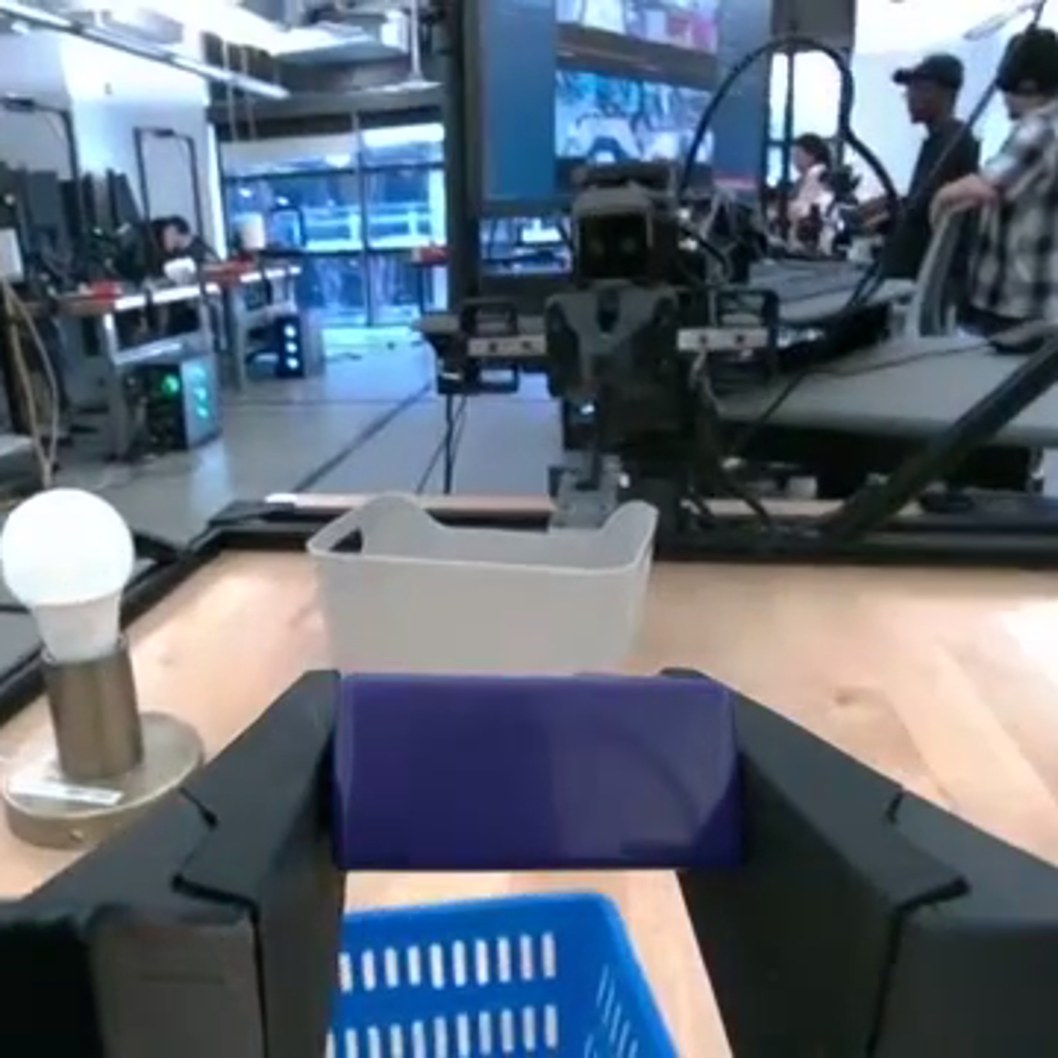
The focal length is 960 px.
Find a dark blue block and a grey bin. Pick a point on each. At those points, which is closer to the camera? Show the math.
Dark blue block: at (509, 774), depth ≈ 9.0 cm
Grey bin: at (445, 601), depth ≈ 53.7 cm
Comparison: 9.0 < 53.7
Answer: dark blue block
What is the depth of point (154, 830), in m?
0.07
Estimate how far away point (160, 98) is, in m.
5.47
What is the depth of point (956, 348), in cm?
127.2
